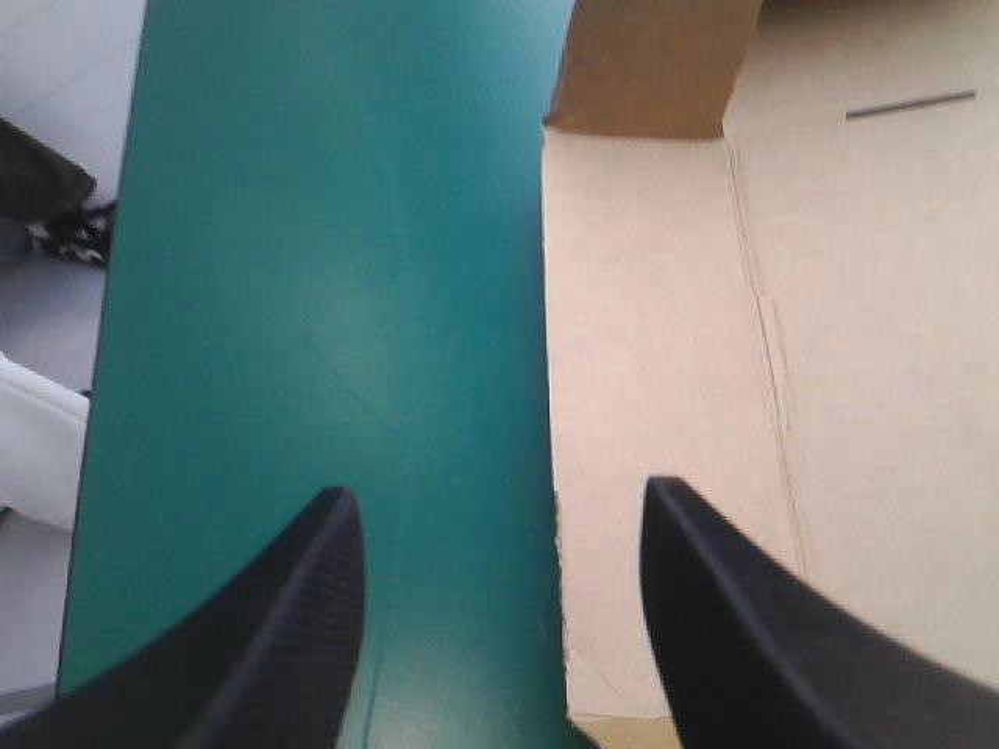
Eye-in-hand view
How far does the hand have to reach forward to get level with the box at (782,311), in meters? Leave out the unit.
0.244

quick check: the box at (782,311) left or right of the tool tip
right

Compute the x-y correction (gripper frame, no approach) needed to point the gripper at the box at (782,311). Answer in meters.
right 0.137; down 0.047

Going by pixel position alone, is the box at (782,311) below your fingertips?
no

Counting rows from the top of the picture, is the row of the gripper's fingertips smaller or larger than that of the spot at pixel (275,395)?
larger

